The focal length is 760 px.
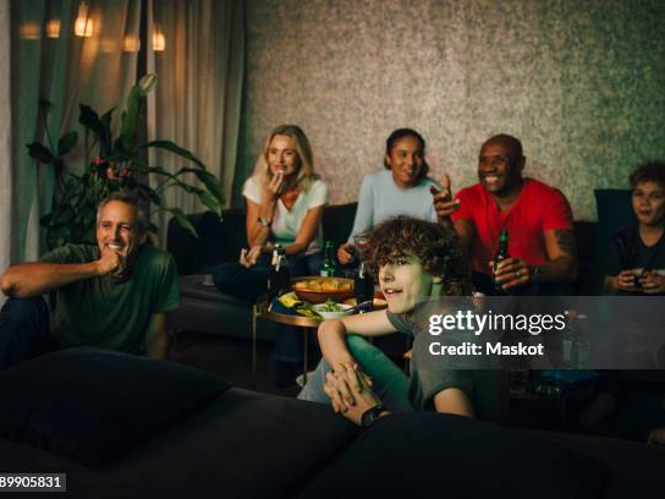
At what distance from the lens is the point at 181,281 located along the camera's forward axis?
387cm

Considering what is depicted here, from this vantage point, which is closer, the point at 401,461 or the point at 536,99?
the point at 401,461

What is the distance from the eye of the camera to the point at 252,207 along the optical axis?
149 inches

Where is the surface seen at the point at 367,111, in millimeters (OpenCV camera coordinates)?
(214, -843, 4630)

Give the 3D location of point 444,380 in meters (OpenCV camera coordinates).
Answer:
(0.23, 0.27, 1.56)

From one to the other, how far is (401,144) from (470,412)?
2.22 m

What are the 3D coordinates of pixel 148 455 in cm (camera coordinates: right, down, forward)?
(-37, 41, 152)

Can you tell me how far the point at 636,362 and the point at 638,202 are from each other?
2.17 ft

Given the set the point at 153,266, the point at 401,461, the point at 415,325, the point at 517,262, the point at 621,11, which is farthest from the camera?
the point at 621,11

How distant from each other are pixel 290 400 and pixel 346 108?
10.1 ft

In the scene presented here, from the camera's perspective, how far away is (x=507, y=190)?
11.4 ft

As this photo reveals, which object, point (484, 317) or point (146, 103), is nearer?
point (484, 317)

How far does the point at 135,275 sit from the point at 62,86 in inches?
55.2

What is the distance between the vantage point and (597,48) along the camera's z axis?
13.3ft

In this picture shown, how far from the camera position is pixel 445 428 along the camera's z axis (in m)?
1.43

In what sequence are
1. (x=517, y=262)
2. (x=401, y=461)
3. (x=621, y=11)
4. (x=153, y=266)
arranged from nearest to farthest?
(x=401, y=461) < (x=153, y=266) < (x=517, y=262) < (x=621, y=11)

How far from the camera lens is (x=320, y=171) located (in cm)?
481

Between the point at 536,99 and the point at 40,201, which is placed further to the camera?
the point at 536,99

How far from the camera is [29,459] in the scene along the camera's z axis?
1.50 m

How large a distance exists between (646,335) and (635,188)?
0.60 metres

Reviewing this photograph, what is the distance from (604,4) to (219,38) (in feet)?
7.40

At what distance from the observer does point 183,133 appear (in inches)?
177

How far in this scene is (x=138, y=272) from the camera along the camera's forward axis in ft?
8.41
